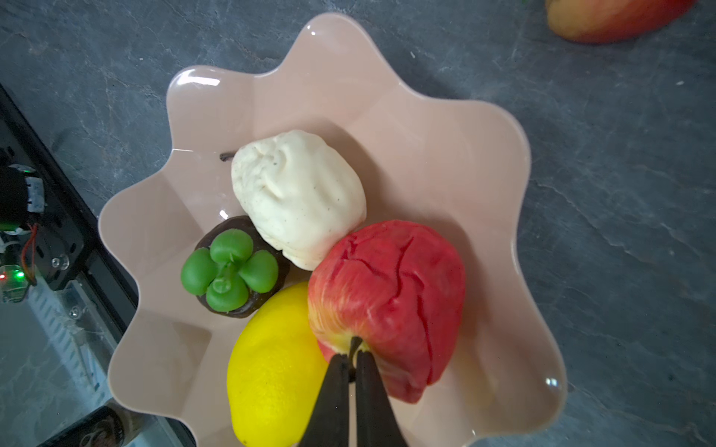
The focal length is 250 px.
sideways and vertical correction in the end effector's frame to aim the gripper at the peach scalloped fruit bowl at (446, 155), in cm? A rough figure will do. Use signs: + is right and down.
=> (5, -6)
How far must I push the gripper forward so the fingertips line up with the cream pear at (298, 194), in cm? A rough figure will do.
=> 5
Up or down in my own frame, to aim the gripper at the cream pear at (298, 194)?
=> up
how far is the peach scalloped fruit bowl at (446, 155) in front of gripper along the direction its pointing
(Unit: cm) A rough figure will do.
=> 6
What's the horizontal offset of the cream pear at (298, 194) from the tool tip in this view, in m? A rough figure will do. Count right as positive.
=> -0.02
